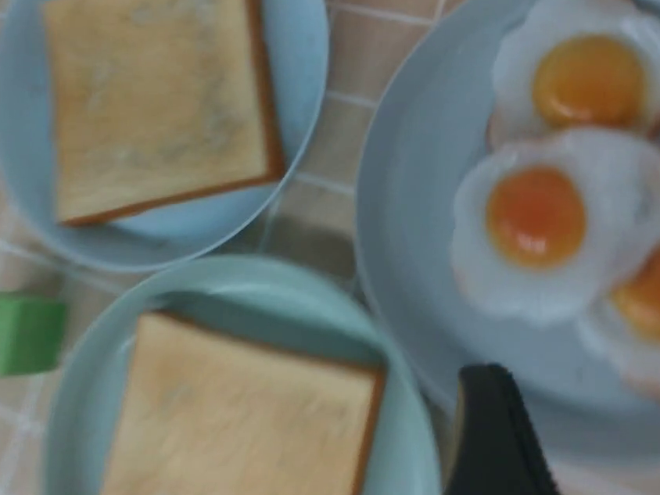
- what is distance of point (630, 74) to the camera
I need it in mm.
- 271 millimeters.
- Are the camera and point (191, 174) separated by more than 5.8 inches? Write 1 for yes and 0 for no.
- 1
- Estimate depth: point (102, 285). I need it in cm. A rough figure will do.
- 36 centimeters.
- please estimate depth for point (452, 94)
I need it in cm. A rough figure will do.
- 30 centimeters.
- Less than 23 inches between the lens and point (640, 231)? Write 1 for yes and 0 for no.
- 1
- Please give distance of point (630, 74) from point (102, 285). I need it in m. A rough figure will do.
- 0.26 meters.
